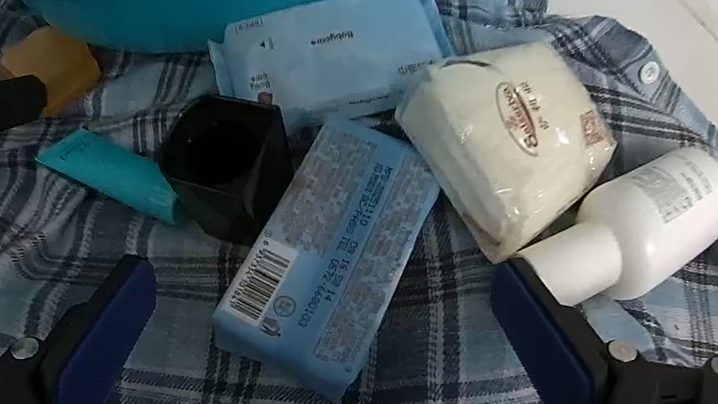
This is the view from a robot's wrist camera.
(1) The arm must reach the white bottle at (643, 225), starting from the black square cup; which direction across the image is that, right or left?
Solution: right
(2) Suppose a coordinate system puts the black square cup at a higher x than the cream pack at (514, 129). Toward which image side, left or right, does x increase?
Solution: left
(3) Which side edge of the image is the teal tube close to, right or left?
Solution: left
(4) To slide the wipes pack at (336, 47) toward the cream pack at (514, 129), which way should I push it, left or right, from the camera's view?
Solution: right
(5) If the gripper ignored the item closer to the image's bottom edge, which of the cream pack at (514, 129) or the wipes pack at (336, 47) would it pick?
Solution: the wipes pack
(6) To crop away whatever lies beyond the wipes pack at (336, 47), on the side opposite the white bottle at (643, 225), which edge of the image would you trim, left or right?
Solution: left
